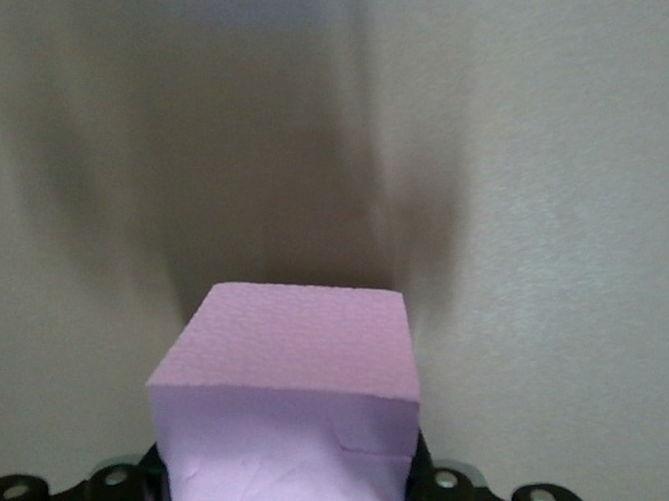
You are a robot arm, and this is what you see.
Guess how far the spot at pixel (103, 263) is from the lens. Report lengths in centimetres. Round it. approx. 18 centimetres
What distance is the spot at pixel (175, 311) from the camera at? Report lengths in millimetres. approx. 183 millimetres
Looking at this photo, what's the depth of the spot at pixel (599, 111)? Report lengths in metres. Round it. approx. 0.14 metres
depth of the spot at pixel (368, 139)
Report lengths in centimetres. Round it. approx. 15 centimetres
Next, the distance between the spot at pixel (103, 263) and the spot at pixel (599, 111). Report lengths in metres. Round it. approx. 0.17 metres
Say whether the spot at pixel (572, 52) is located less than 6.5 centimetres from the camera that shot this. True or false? false
